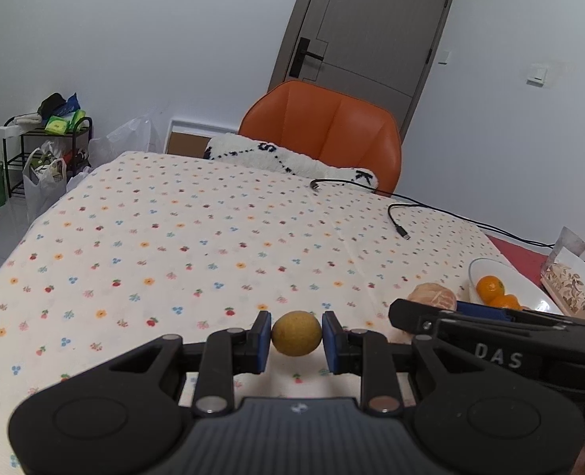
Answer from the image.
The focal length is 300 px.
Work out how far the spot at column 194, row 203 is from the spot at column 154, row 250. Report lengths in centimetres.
10.0
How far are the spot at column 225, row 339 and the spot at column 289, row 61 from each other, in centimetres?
164.5
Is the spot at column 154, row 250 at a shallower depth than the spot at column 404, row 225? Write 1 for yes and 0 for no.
1
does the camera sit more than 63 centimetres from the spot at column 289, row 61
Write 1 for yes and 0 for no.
1
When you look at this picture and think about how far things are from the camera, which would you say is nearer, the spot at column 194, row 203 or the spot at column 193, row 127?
spot at column 194, row 203
